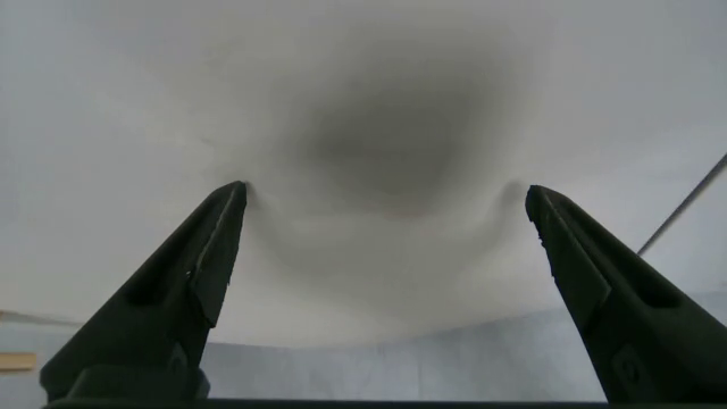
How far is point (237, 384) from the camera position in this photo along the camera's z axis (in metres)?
0.82

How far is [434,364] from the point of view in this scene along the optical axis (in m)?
0.67

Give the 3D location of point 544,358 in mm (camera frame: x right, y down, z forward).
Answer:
(299, 254, 604)

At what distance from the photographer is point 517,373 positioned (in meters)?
0.61

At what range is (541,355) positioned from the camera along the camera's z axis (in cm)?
60.9

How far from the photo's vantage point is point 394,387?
2.229 feet

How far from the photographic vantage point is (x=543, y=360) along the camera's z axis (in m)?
0.60

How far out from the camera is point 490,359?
0.64 meters

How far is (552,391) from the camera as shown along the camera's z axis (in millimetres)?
584

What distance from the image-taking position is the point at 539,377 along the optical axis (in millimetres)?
598

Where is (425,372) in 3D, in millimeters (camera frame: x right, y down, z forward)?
(115, 307, 672)

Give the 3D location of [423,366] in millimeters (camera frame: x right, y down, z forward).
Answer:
(112, 299, 679)
